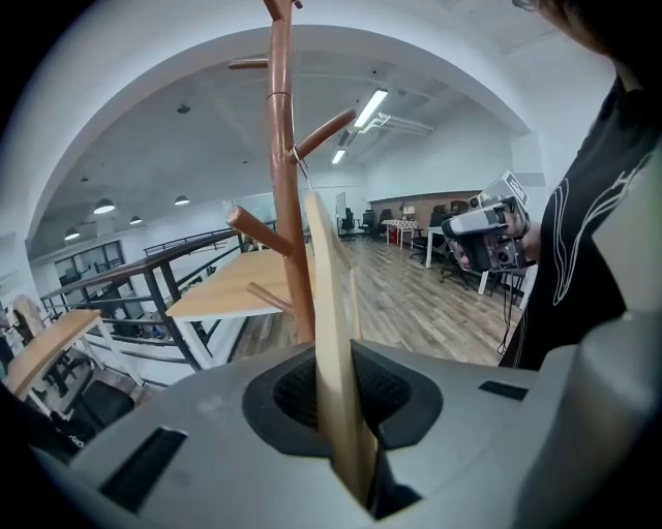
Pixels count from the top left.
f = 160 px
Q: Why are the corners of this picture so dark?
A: Wide-angle lens vignetting
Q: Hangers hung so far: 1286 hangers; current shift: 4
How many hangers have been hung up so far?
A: So far, 1286 hangers have been hung.
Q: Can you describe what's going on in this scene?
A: A gripper is close to a brown wooden stand with pegs, with a pale wooden hanger between its jaws. Behind it is a bright, open office with tables, chairs and a dark railing. A person in a black shirt stands at the right holding a handheld device.
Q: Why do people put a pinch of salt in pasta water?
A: Salt in the water seasons the pasta as it cooks.
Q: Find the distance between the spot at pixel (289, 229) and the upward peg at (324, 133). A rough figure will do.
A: 12cm
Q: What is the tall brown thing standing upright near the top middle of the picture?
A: A wooden coat rack
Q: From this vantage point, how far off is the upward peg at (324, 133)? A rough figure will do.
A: 14cm
